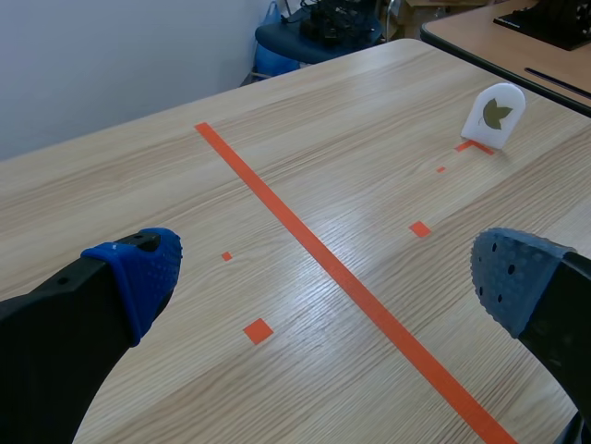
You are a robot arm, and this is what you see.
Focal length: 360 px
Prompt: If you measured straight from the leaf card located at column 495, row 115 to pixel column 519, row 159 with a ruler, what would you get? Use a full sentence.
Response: The actual distance between the leaf card located at column 495, row 115 and pixel column 519, row 159 is close to 7.3 centimetres.

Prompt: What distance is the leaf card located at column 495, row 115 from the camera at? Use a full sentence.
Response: The distance between the camera and the leaf card located at column 495, row 115 comes out to 49.9 centimetres.

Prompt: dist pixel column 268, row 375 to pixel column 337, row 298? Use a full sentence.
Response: The Euclidean distance from pixel column 268, row 375 to pixel column 337, row 298 measures 9.7 centimetres.

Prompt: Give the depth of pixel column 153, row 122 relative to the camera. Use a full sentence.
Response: The estimated depth of pixel column 153, row 122 from the camera is 53.0 centimetres.

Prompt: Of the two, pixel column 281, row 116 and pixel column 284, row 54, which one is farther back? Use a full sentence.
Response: Comparing how far pixel column 281, row 116 and pixel column 284, row 54 are from the camera, the farther is pixel column 284, row 54.

